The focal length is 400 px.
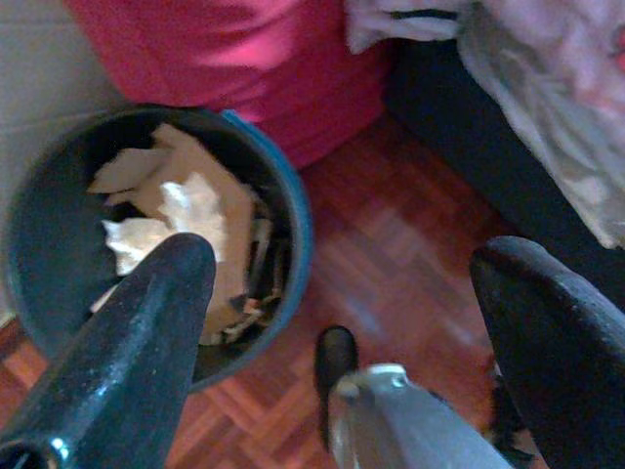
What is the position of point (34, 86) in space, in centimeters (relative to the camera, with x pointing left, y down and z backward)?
(25.6, -13.7, -36.4)

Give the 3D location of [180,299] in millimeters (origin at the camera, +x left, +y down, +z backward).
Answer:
(25, 13, -76)

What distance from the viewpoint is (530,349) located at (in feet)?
0.25

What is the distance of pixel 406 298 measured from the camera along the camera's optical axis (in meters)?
0.66

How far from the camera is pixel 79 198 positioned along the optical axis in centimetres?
45.3

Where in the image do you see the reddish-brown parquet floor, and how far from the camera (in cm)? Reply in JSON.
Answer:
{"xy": [410, 254], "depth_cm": 66.7}

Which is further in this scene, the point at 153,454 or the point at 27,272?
the point at 27,272

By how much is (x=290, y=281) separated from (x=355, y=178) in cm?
37.3

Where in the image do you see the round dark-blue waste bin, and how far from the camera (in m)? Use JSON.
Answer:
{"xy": [293, 210], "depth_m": 0.380}

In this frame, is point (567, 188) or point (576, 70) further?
point (567, 188)

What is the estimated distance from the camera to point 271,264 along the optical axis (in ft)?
1.43

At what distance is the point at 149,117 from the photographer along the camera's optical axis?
39.7 centimetres

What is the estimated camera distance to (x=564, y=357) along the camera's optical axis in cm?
6.7

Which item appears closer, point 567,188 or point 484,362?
point 567,188

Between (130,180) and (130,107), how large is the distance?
10.7cm

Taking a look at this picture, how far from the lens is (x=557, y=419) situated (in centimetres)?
6.9

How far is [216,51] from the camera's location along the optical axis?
318 mm

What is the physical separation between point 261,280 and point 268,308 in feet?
0.11

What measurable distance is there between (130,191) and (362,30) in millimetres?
340
